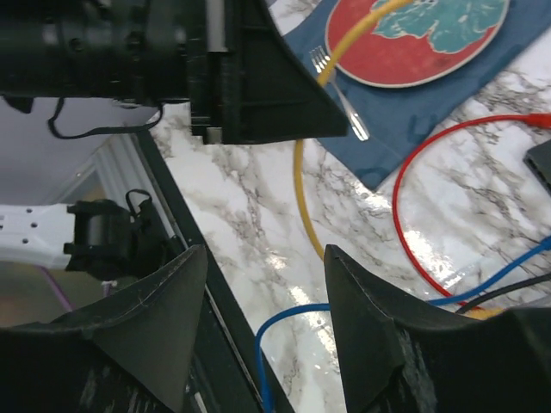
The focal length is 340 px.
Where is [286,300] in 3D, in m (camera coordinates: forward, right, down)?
(0.408, 0.010, 0.111)

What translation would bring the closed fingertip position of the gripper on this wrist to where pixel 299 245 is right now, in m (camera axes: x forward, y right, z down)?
(0.273, 0.033, 0.027)

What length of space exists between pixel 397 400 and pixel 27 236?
1.297ft

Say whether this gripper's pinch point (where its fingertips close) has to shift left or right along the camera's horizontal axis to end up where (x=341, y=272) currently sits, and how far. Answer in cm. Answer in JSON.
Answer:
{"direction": "right", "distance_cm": 2.7}

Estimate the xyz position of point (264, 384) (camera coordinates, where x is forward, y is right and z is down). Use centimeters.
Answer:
(38.5, -1.5, 20.2)

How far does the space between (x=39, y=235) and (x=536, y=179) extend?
20.22 inches

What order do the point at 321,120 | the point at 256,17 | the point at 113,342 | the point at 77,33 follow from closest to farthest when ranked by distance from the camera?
1. the point at 113,342
2. the point at 77,33
3. the point at 256,17
4. the point at 321,120

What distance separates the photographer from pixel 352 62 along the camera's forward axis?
0.44 metres

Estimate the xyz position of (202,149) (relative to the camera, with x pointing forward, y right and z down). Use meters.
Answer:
(0.540, -0.120, -0.094)

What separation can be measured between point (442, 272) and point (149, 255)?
1.197 feet

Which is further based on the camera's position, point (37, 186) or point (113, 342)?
point (37, 186)

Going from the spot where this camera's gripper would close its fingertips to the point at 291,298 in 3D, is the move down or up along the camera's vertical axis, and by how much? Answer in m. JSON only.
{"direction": "down", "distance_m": 0.089}

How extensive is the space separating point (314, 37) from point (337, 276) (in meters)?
0.47

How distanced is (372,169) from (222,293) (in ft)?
0.82

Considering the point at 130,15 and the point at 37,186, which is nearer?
the point at 130,15

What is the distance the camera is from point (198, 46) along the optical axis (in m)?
0.16

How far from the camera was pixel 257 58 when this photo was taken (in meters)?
0.19

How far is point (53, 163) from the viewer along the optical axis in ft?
2.06

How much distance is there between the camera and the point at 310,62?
48.8 cm

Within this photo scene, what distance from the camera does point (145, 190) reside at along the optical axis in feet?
1.85

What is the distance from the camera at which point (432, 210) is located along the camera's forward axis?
36.9 cm

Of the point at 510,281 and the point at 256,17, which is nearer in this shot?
the point at 256,17

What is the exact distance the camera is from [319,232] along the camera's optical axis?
416 millimetres

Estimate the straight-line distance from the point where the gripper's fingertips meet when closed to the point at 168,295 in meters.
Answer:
0.06

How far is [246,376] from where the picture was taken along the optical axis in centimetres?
40.4

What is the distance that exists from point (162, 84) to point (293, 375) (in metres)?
0.33

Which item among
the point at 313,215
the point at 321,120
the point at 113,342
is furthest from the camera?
the point at 313,215
